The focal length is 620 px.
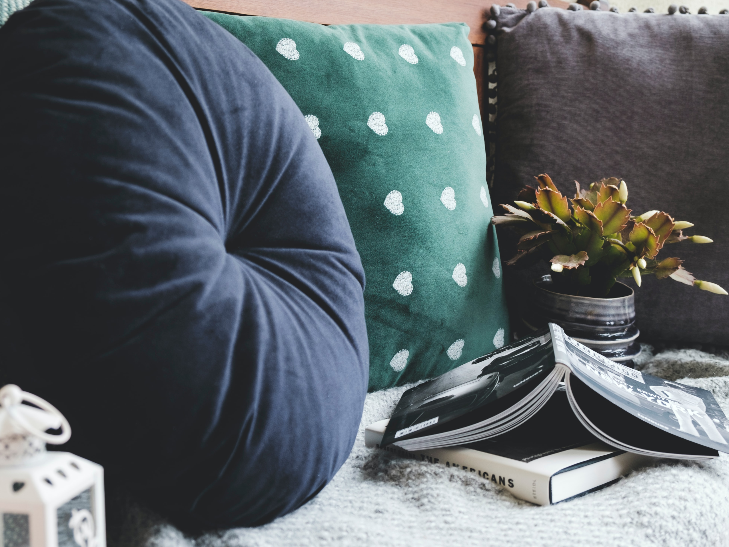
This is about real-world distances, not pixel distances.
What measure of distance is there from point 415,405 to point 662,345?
1.92 ft

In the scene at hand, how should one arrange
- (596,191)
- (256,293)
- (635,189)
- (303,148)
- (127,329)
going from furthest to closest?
1. (635,189)
2. (596,191)
3. (303,148)
4. (256,293)
5. (127,329)

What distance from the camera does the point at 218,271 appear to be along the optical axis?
44cm

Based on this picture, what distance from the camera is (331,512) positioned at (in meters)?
0.50

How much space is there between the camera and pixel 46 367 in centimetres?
39

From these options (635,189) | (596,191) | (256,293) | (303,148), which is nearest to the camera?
(256,293)

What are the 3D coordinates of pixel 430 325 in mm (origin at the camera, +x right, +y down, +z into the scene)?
(85, 67, 794)

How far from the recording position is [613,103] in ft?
3.26

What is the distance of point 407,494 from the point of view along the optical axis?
54 cm

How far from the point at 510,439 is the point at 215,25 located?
0.47m

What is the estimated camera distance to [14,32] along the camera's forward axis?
1.48ft

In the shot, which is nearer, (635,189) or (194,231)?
(194,231)

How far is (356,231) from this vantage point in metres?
0.76

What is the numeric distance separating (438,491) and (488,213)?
476 mm

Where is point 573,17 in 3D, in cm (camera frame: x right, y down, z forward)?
(35, -43, 104)

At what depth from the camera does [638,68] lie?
0.99 metres

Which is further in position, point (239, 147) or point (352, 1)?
point (352, 1)

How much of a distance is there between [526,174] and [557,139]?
2.9 inches

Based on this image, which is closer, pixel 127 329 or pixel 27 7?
pixel 127 329

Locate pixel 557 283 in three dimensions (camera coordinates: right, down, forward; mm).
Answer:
(281, 14, 893)

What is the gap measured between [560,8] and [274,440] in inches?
38.4

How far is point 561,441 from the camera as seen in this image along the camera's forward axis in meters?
0.58

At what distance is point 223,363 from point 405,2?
850mm
